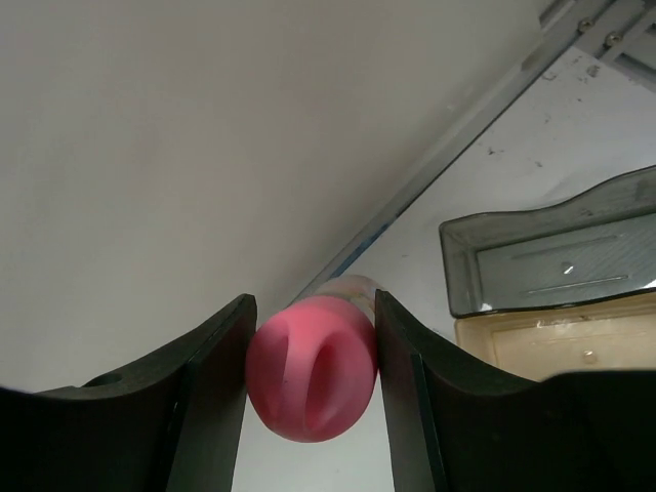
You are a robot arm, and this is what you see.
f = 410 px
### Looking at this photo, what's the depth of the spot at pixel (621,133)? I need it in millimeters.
328

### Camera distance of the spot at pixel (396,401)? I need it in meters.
0.101

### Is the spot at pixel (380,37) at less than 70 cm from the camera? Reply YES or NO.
YES

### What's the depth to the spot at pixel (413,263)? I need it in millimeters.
413

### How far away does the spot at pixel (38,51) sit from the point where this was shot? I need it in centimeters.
19.3

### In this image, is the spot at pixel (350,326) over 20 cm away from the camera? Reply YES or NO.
NO

